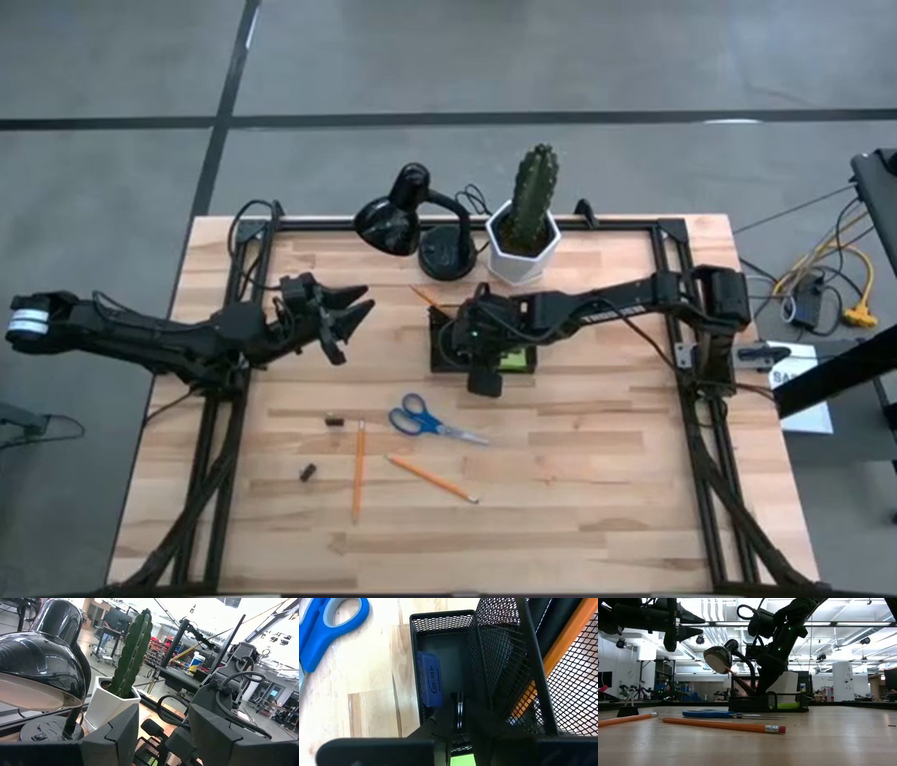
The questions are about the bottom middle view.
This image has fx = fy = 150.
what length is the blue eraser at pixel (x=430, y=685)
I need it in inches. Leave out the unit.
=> 1.9
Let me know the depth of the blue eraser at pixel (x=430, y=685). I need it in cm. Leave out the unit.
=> 13.1
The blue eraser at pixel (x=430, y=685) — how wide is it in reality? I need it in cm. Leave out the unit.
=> 1.8
